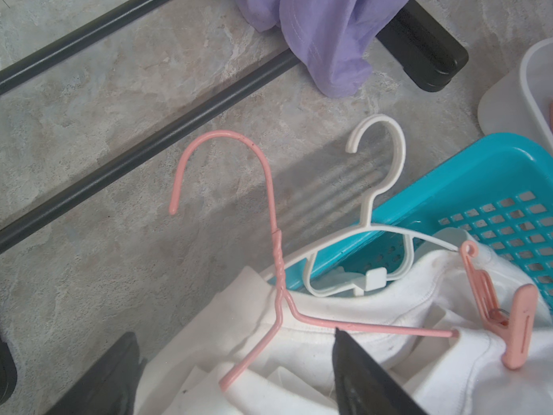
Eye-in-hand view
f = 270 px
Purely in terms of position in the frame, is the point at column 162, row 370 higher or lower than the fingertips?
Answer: Lower
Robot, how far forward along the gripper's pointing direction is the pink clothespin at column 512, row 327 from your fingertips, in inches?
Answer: Approximately 2 in
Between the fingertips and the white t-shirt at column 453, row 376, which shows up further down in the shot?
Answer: The white t-shirt at column 453, row 376
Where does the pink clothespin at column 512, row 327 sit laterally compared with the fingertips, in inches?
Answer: 7 in to the right
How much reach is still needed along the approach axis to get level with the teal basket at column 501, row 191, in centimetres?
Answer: Approximately 13 cm
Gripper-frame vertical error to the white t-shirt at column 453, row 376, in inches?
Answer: 4 in down
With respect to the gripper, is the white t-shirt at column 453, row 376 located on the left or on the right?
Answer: Right
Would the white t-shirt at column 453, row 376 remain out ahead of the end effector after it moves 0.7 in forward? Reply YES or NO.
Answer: YES
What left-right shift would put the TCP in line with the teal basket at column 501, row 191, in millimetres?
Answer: 210 mm to the right
